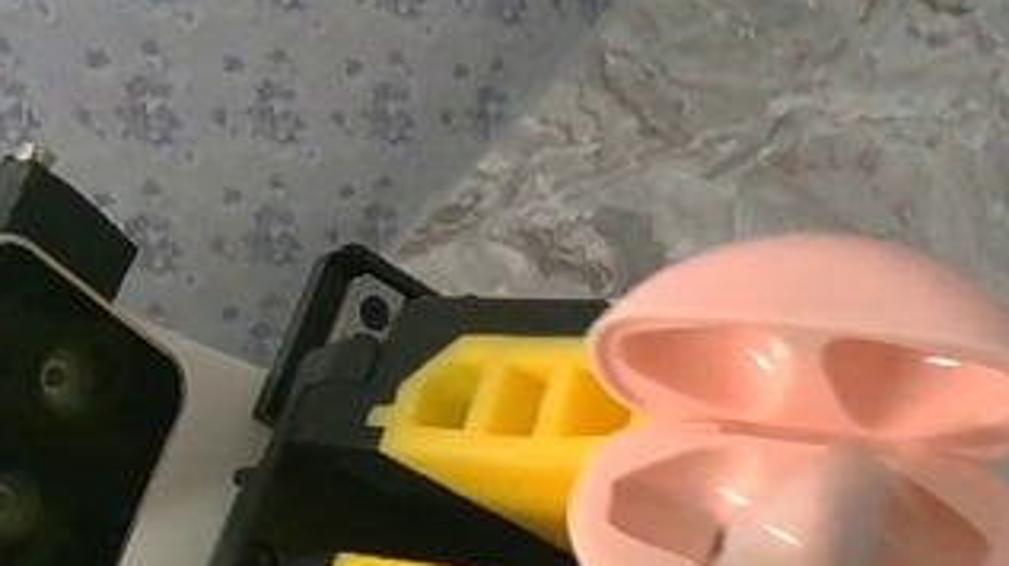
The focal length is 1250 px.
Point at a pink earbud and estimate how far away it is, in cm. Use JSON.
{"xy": [803, 545], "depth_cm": 12.1}
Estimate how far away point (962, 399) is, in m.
0.12
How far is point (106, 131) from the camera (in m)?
0.74
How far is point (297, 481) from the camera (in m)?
0.19
